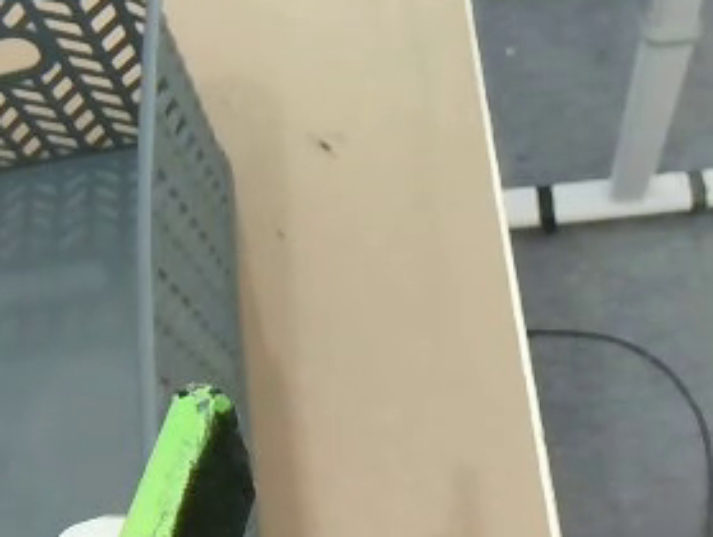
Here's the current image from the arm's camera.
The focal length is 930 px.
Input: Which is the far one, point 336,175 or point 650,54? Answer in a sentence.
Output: Point 650,54 is farther.
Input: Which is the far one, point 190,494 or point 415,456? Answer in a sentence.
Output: Point 415,456 is farther.
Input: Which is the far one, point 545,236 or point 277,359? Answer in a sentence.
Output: Point 545,236 is farther.
